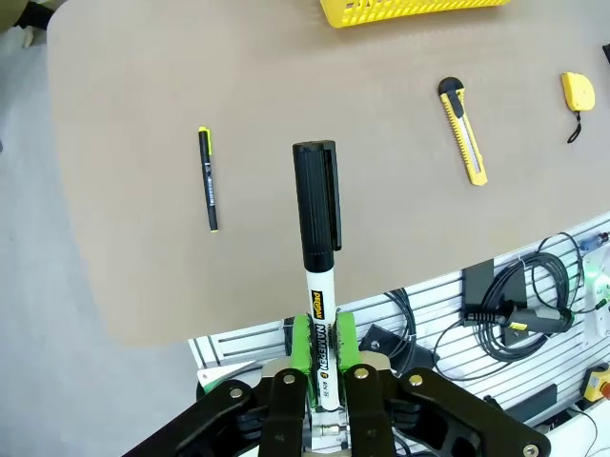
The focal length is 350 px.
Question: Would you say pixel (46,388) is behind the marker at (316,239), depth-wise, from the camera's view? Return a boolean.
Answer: true

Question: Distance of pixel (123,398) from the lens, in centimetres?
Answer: Depth: 148.5 centimetres.

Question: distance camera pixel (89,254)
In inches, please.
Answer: It's roughly 17.4 inches from the lens.

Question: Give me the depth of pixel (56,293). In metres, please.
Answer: Estimated at 1.402 metres.

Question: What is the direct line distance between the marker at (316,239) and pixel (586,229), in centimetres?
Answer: About 72.9 centimetres, straight-line.

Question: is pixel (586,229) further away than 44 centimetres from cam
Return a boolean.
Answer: true

